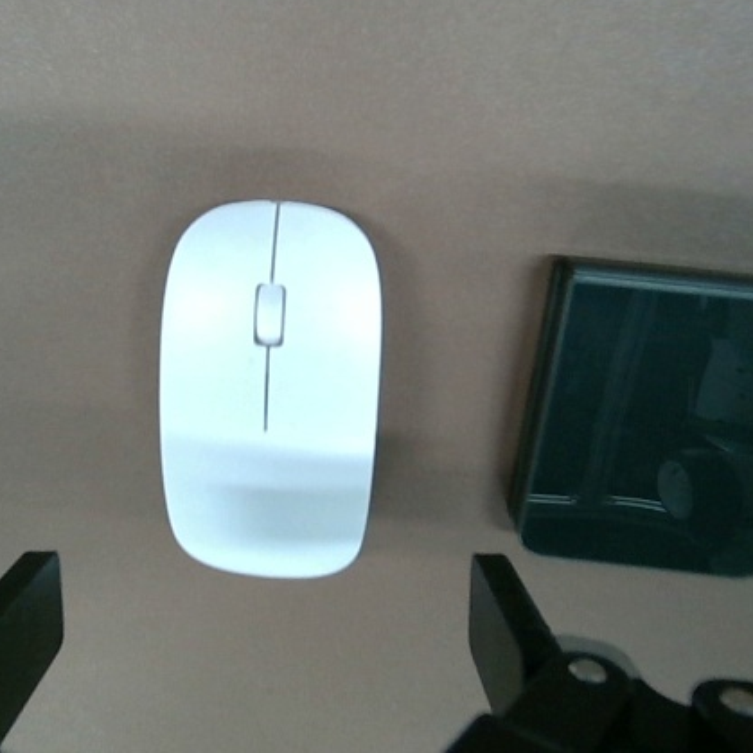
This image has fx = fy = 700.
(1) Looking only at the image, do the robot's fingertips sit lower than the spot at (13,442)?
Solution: Yep.
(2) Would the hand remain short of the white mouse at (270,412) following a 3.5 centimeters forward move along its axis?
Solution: Nope.
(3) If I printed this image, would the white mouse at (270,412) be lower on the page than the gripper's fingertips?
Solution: Nope.
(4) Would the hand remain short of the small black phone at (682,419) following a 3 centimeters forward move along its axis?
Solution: Nope.
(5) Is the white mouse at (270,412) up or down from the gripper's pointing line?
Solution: Up.
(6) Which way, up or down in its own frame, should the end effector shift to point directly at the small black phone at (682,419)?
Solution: Up.
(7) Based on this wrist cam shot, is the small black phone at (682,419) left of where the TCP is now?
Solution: Nope.
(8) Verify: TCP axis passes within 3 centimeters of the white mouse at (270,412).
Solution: Nope.
